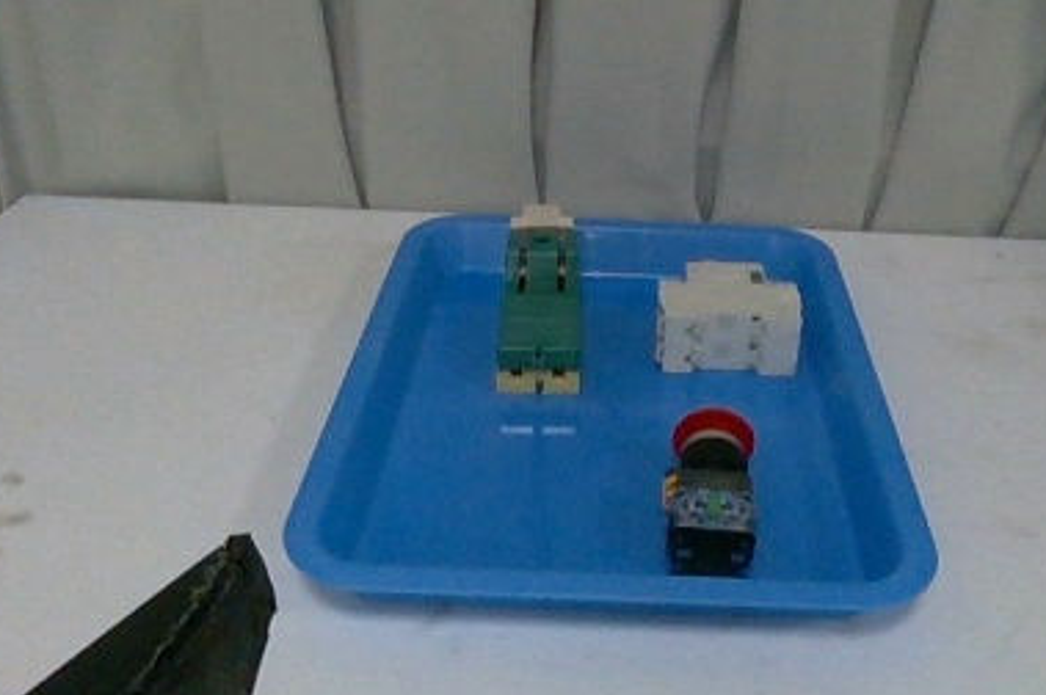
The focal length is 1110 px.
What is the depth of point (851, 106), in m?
0.695
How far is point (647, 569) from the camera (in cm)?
47.6
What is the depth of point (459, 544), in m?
0.487
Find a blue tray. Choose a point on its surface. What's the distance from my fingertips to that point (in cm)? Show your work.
Where the fingertips would meet: at (693, 555), depth ≈ 10.2 cm
Blue tray: at (407, 500), depth ≈ 51.2 cm
Forward = object depth - fingertip depth = 51.2 - 10.2 = 41.0 cm
Right of the fingertips ≈ -9.7 cm
Down from the fingertips ≈ 6.1 cm
Distance = √(forward² + right² + down²) = √(41.0² + (-9.7)² + 6.1²) = 42.6 cm
